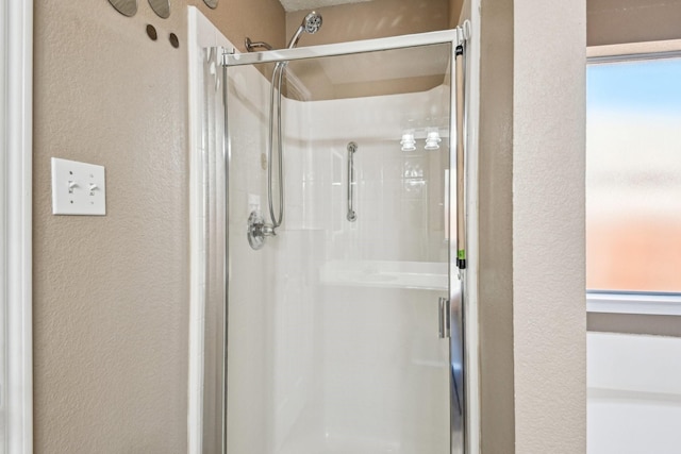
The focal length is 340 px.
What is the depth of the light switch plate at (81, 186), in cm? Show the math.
Edge pixels: (78, 161), (78, 215)
Actual size ≈ 12.3 cm
Apparent size = 215 - 161 = 54 px
Distance from the camera = focal length * actual size / apparent size = 340 * 12.3 / 54 = 77.4 cm
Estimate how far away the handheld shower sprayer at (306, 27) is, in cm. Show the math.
Edge pixels: (315, 10), (291, 48)
Actual size ≈ 20.6 cm
Apparent size = sqrt((315 - 291)^2 + (48 - 10)^2) = 45 px
Distance from the camera = focal length * actual size / apparent size = 340 * 20.6 / 45 = 155.6 cm
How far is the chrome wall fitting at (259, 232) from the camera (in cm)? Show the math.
Edge pixels: (254, 210), (254, 250)
Actual size ≈ 18.8 cm
Apparent size = 250 - 210 = 40 px
Distance from the camera = focal length * actual size / apparent size = 340 * 18.8 / 40 = 159.8 cm
